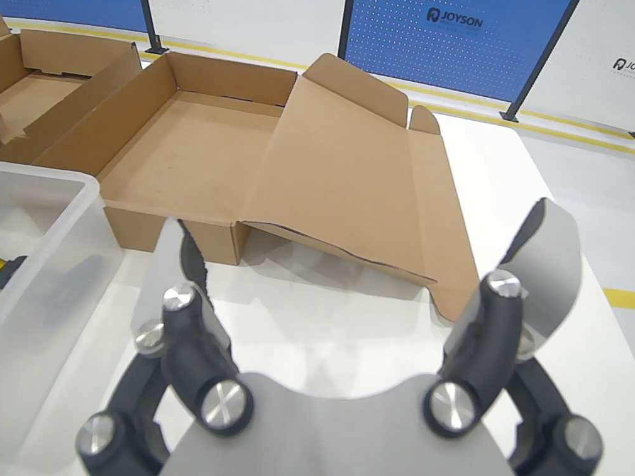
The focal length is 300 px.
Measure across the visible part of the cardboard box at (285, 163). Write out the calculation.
True size: about 48.1 cm
Edge pixels: (82, 118), (457, 202)
Size in the image = sqrt((457 - 82)^2 + (202 - 118)^2) = 384 px
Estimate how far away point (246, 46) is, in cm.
231.1
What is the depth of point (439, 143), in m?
0.516
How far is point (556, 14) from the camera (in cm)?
191.5
